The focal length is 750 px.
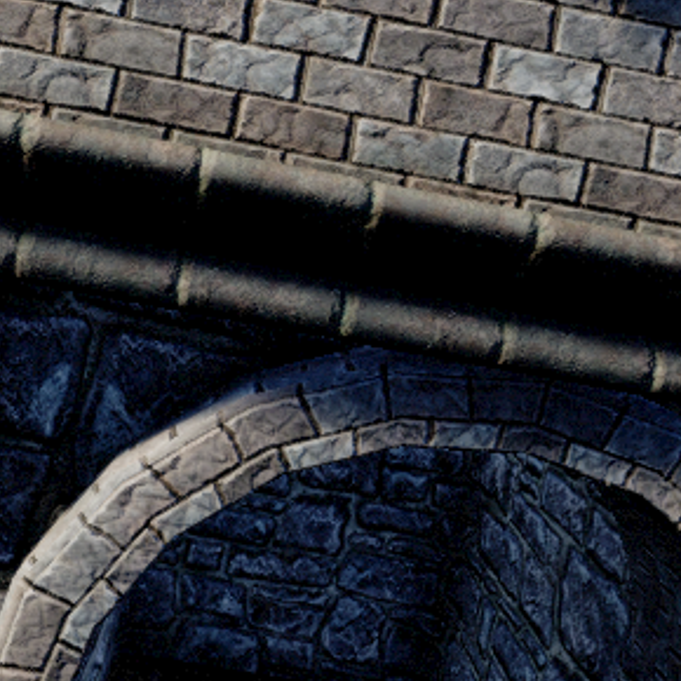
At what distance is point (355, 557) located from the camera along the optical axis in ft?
24.1

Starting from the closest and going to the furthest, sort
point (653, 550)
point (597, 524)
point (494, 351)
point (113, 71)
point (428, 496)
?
point (113, 71) < point (494, 351) < point (653, 550) < point (597, 524) < point (428, 496)

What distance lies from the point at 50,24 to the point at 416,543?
6.16 metres

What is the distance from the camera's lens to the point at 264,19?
2.19 m

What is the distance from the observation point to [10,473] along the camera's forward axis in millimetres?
2829

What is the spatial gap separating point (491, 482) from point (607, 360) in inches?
175

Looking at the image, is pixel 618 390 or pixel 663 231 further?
pixel 618 390

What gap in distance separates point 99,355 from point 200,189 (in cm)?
91

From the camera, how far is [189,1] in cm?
215

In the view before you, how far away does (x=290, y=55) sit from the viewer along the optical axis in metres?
2.22

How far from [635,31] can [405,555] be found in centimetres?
584

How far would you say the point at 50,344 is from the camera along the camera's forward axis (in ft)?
9.07

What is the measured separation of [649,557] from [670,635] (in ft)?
1.26

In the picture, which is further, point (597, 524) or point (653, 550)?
point (597, 524)

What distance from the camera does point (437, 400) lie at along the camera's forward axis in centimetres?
270

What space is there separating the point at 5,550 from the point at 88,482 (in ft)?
1.34

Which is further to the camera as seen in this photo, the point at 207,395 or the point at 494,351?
the point at 207,395

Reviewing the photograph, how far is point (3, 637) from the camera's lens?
268 centimetres

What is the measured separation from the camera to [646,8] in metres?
2.33

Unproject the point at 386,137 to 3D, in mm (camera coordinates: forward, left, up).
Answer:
(2299, -136, 640)

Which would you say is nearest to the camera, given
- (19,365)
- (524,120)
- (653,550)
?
(524,120)

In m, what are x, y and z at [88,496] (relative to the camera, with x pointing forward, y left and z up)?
(2.65, 0.89, -0.53)

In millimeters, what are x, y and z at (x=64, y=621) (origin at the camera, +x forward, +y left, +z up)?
(2678, 973, -963)
